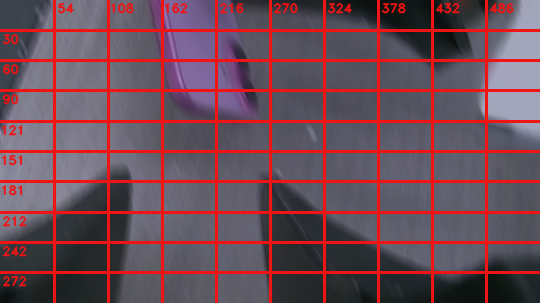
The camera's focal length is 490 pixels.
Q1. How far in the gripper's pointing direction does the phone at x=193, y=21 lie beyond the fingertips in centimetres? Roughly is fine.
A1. 9 cm.

